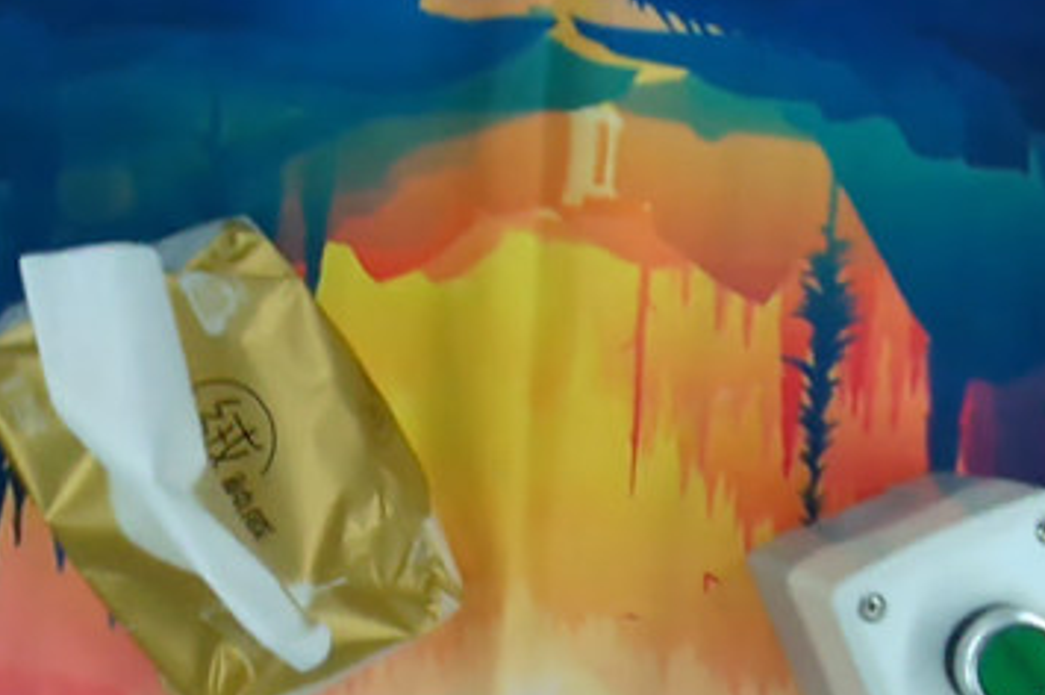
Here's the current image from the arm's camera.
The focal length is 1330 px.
### How far into the scene is the green button at (1022, 667), counting from the camera? (Unit: cm)
34.7 centimeters

### Width across the napkin at (133, 396), please. (Unit: cm)
9.7 centimeters

### What's the actual width across the shiny golden packet at (289, 531)? (Unit: cm)
9.7 centimeters

### Let me know the depth of the napkin at (133, 396). (Unit: cm)
32.6 centimeters

### Quick check: how far is the napkin at (133, 396) from the shiny golden packet at (289, 531)? (Unit: cm)
5.8 centimeters

